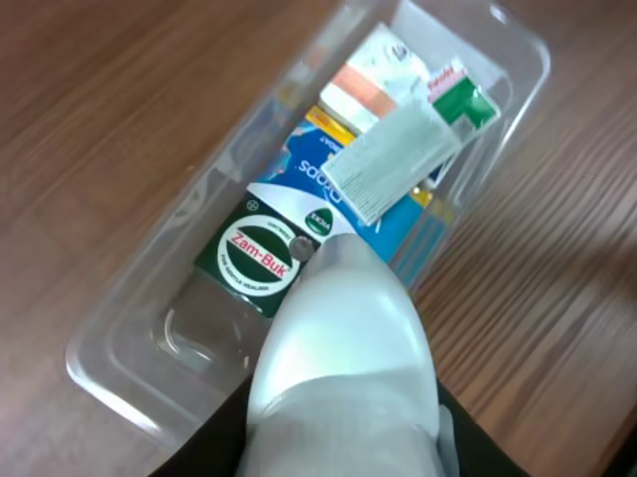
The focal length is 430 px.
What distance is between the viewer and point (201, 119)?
13.31 inches

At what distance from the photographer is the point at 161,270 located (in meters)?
0.319

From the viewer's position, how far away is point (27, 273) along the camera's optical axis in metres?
0.311

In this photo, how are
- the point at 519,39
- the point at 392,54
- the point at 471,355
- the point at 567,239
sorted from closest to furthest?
1. the point at 519,39
2. the point at 392,54
3. the point at 471,355
4. the point at 567,239

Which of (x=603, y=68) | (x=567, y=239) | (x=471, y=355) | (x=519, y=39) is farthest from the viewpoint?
(x=603, y=68)

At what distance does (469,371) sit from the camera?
0.326m

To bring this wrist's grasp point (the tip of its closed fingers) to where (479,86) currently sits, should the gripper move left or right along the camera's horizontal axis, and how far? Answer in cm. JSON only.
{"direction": "right", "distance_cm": 10.1}

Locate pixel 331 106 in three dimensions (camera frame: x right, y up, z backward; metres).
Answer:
(0.009, 0.092, -0.302)

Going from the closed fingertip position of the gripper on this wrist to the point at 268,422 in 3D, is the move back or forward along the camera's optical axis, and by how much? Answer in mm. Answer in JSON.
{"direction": "back", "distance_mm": 19}

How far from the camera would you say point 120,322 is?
1.022 ft

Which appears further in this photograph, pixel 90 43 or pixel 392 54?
pixel 90 43

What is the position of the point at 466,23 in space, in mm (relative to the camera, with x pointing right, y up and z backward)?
(99, 145, -282)

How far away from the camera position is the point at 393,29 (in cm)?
31.3

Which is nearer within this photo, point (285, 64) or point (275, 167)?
point (275, 167)

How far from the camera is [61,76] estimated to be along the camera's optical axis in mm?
334

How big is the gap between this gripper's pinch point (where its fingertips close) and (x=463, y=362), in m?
0.263

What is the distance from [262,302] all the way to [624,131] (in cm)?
35.3

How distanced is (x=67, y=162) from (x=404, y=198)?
24.6 cm

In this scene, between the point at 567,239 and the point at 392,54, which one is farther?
the point at 567,239

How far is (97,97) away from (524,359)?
1.273ft

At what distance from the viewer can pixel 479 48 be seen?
28.9 cm

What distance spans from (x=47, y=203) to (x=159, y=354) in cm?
13.5

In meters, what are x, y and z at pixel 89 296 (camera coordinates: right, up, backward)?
(-0.161, -0.041, -0.313)

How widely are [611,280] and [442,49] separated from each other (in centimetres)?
23.8

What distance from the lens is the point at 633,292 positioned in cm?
34.8

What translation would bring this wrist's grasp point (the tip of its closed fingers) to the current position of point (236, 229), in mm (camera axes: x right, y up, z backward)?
(-60, 40, -201)
